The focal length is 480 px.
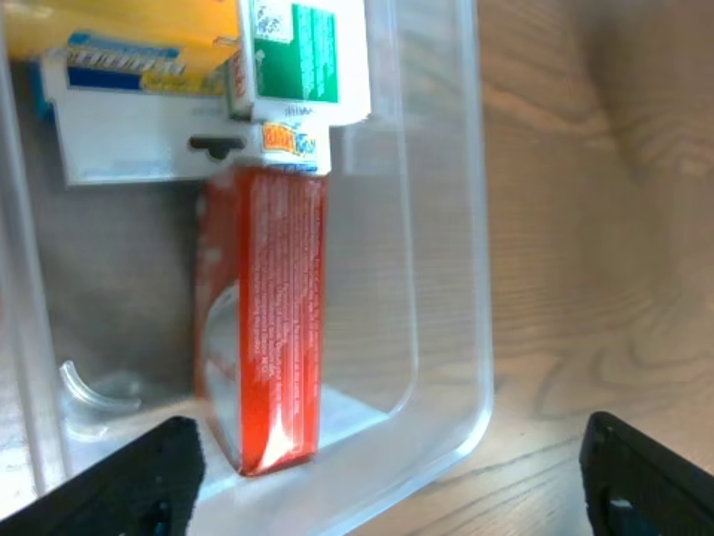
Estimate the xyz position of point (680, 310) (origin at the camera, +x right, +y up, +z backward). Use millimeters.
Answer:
(383, -50, -550)

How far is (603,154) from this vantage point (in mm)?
418

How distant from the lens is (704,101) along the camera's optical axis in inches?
22.80

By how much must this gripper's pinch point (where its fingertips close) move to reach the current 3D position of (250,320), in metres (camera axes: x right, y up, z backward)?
(-0.037, 0.017, -0.059)

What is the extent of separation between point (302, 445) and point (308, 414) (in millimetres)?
11

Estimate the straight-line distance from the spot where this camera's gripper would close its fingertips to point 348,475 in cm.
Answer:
17.8

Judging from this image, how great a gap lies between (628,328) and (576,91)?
0.772 ft

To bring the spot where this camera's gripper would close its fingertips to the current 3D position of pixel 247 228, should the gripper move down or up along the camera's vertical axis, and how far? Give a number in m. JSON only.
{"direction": "up", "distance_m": 0.046}

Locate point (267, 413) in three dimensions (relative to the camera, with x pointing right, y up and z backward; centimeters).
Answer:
(-2.9, -4.7, -15.7)

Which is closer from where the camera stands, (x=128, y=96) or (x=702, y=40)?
(x=128, y=96)

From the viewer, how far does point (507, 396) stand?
341 millimetres

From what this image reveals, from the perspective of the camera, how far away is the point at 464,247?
12.08 inches

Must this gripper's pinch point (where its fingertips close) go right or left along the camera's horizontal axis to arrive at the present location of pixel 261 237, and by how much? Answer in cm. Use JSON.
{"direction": "left", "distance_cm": 3.4}

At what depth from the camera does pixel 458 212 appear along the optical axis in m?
0.30

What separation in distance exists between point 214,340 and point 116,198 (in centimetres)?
6.5

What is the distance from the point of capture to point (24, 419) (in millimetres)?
170

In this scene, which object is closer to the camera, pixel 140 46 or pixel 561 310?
pixel 140 46

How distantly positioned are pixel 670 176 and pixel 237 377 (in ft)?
1.79

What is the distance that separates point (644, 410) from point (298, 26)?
51.9 cm

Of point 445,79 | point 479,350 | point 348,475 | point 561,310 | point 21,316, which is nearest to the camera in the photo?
point 21,316

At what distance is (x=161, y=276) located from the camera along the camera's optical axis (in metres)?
0.20

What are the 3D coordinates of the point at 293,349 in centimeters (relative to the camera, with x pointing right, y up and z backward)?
(-2.1, -2.7, -16.2)

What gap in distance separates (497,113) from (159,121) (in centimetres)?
23.5

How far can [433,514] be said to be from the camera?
0.30 metres

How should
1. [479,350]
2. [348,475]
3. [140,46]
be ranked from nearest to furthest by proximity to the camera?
[140,46]
[348,475]
[479,350]

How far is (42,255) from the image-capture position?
17.1 cm

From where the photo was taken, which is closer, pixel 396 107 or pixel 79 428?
pixel 79 428
